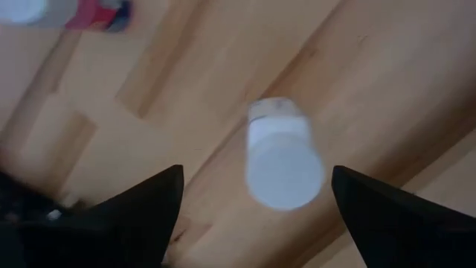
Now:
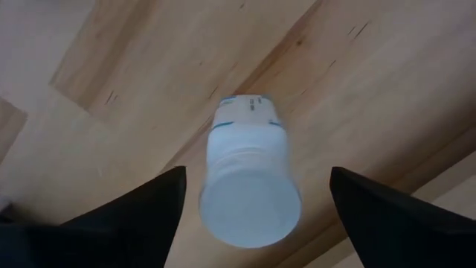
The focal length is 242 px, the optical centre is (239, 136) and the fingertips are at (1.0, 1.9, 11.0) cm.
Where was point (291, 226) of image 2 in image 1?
[315, 190]
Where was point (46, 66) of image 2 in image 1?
[113, 86]
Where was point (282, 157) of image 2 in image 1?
[306, 139]
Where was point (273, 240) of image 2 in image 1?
[301, 202]
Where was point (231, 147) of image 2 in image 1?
[267, 133]
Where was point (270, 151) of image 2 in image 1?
[296, 135]
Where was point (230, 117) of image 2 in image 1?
[263, 112]
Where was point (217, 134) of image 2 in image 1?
[255, 125]
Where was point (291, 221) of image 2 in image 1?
[315, 186]
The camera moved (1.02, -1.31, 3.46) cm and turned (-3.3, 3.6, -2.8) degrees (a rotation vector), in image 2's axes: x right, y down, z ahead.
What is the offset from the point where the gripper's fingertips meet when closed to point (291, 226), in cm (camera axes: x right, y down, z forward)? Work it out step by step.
Match in image 1: (315, 190)
Lens distortion: small
Without the rotation = (315, 190) rotated by (3.3, -3.6, 2.8) degrees = (296, 178)
Disparity in y = 178 - 226 = -48 px
Pixels from centre = 178 - 136 = 42 px
Depth = (focal length * move down - pixels from centre * move ahead) / disparity = (242 * (-1.31) - 42 * 3.46) / (-48) = (-317.02 - 145.32) / (-48) = -462.34 / (-48) = 9.6 cm
Right of the camera = (x - centre x) * depth / focal length = (291 - 239) * 9.6 / 242 = 2.1 cm
Down from the camera = (y - centre y) * depth / focal length = (226 - 136) * 9.6 / 242 = 3.6 cm
Offset = (right, down, depth) - fingertips = (2.1, 3.6, 9.6) - (1.0, 1.9, 11.0) = (1.1, 1.7, -1.4) cm
Between the fingers? maybe
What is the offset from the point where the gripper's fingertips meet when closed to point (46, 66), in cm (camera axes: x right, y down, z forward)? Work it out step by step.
Match in image 1: (113, 86)
Lens distortion: small
Without the rotation = (113, 86) rotated by (3.3, -3.6, 2.8) degrees = (94, 62)
Disparity in x = 94 - 46 = 48 px
Pixels from centre = 94 - 239 = -145 px
Depth = (focal length * move right - pixels from centre * move ahead) / disparity = (242 * 1.02 - (-145) * 3.46) / 48 = (246.84 - (-501.7)) / 48 = 748.54 / 48 = 15.6 cm
Right of the camera ≈ -12.7 cm
Down from the camera ≈ -4.6 cm
Offset = (right, down, depth) - fingertips = (-12.7, -4.6, 15.6) - (1.0, 1.9, 11.0) = (-13.7, -6.5, 4.6) cm
Between the fingers? no
